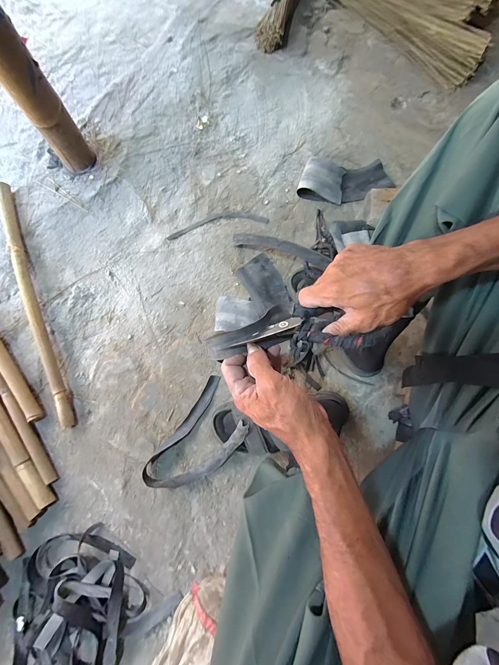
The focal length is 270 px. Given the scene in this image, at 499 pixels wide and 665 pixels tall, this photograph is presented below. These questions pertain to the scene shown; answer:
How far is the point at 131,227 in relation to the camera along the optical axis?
0.735 metres

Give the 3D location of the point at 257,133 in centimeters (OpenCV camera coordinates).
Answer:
(2.3, -58.3, 79.5)

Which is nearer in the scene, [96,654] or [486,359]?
[486,359]

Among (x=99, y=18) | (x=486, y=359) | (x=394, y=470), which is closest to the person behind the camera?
(x=486, y=359)

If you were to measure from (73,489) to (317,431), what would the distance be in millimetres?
639

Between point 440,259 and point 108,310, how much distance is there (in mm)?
702

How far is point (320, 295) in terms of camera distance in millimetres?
302

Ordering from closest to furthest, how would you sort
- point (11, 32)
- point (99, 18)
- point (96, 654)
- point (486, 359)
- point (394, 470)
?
point (486, 359) < point (394, 470) < point (11, 32) < point (96, 654) < point (99, 18)

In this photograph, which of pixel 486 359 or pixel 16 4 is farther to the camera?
pixel 16 4

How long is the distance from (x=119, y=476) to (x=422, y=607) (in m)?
0.583

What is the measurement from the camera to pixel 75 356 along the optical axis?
67.8 centimetres

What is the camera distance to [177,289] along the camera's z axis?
691mm

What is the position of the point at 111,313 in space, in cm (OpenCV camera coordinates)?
(-35.5, -4.9, 69.6)

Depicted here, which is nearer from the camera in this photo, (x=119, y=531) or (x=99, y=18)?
(x=119, y=531)

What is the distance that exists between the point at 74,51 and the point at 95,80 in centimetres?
23.7

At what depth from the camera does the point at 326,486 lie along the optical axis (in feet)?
0.819

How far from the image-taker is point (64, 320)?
69.4 centimetres

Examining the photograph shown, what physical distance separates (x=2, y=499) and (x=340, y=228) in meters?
0.996

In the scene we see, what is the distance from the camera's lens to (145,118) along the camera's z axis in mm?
779

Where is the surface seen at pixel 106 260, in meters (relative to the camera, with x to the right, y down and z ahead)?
(-0.377, -0.191, 0.716)

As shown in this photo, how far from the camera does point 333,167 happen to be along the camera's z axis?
714mm

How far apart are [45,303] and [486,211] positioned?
883mm

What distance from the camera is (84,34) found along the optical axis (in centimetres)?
131.2
